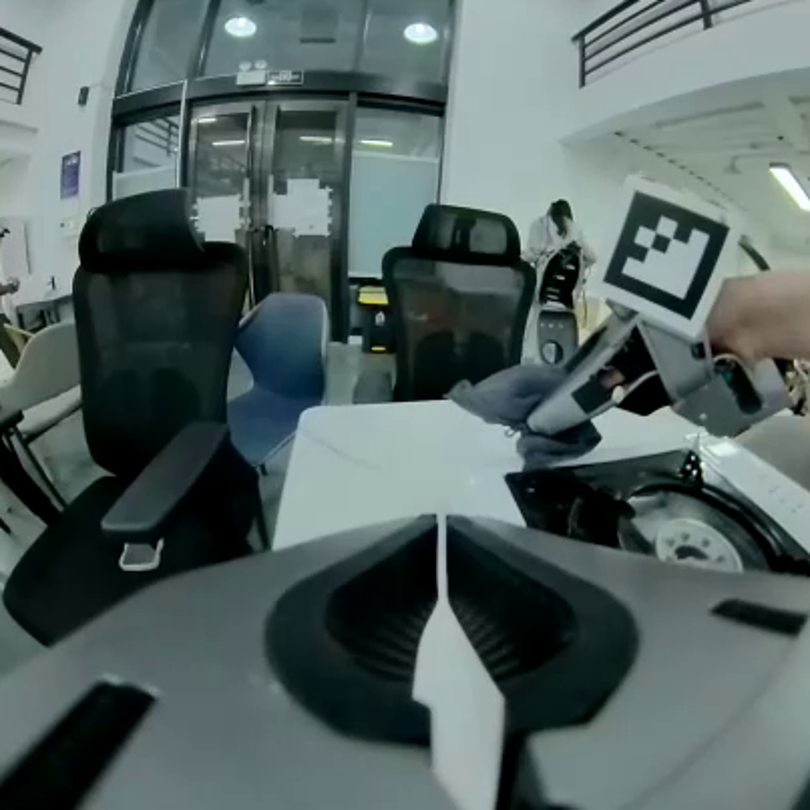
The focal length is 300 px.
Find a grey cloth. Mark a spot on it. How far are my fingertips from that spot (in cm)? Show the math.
Where the fingertips would meet: at (462, 506), depth ≈ 11.0 cm
Grey cloth: at (507, 398), depth ≈ 23.5 cm
Forward = object depth - fingertip depth = 23.5 - 11.0 = 12.5 cm
Right of the fingertips ≈ 4.4 cm
Down from the fingertips ≈ -2.9 cm
Distance = √(forward² + right² + down²) = √(12.5² + 4.4² + (-2.9)²) = 13.6 cm
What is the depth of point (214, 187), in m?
2.234
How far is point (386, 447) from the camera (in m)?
0.376
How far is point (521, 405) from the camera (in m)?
0.233
